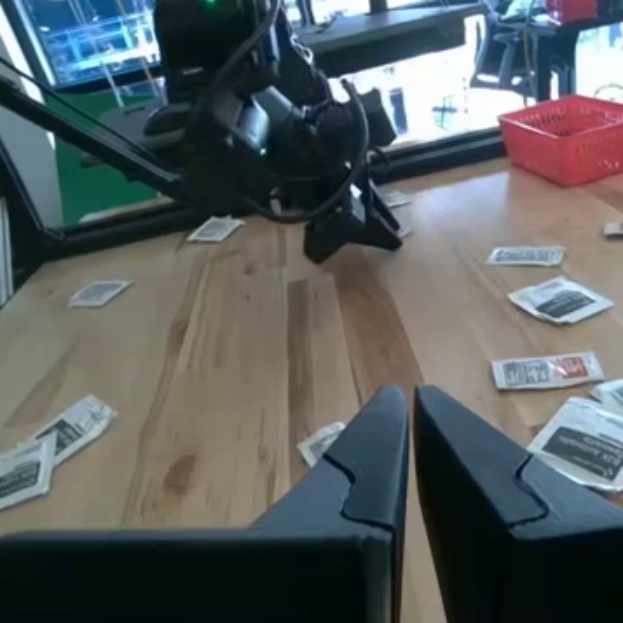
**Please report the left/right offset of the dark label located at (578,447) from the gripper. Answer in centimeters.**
That's 9.7 cm right.

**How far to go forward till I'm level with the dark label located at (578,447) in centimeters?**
Around 14.5 cm to go.

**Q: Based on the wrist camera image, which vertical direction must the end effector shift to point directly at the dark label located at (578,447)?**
Down, in the camera frame.

